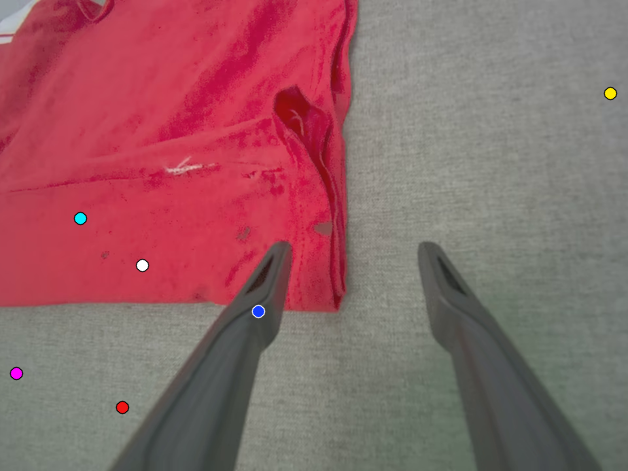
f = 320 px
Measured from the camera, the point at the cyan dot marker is 18.6 centimeters away.
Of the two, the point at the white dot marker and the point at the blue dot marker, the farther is the point at the white dot marker.
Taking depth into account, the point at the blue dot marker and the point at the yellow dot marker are 15.9 centimeters apart.
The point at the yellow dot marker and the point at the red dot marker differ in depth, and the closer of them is the point at the yellow dot marker.
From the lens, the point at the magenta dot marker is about 18.2 centimeters away.
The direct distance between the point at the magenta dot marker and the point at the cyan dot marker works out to 9.1 centimeters.
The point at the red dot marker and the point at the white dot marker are 6.5 centimeters apart.
